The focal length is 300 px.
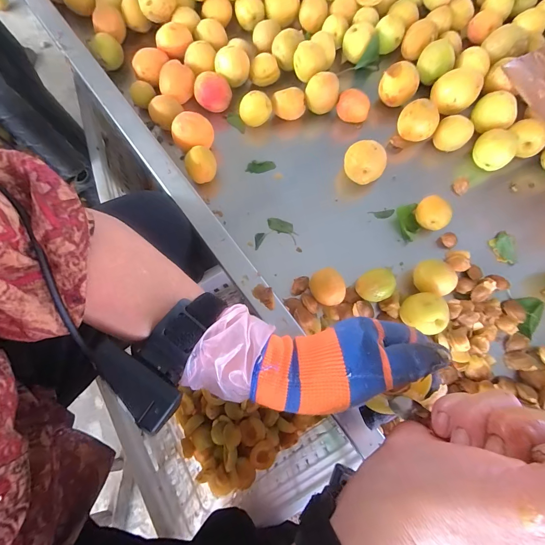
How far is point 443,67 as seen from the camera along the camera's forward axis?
15.31 inches

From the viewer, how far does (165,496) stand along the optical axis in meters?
0.43

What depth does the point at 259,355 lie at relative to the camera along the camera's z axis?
0.21 m

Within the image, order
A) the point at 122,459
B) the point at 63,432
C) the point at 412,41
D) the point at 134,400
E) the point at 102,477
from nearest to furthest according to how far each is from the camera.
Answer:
1. the point at 134,400
2. the point at 63,432
3. the point at 102,477
4. the point at 412,41
5. the point at 122,459

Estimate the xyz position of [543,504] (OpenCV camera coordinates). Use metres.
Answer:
(0.112, 0.096, 0.126)

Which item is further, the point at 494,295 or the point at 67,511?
the point at 494,295

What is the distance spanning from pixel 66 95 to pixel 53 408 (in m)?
1.04

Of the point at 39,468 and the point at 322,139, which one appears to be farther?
the point at 322,139

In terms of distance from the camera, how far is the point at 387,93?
0.39 metres

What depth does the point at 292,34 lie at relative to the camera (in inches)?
15.86

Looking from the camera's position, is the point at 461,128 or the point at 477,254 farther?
the point at 477,254

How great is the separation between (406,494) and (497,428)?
0.197 ft

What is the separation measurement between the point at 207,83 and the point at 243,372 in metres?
0.37

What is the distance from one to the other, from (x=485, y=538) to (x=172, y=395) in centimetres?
18.2

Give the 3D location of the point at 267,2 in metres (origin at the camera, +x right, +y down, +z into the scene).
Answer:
(-0.008, -0.386, 0.434)

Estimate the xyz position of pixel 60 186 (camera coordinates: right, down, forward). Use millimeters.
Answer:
(-143, -58, 205)

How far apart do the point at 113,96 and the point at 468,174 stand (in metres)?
0.46

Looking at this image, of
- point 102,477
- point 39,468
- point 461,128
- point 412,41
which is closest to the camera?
point 39,468

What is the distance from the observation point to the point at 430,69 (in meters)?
0.40

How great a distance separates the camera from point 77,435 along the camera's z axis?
306 millimetres

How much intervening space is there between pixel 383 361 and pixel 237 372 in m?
0.10

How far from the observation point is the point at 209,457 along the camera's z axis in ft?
1.82

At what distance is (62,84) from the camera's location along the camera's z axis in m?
0.97
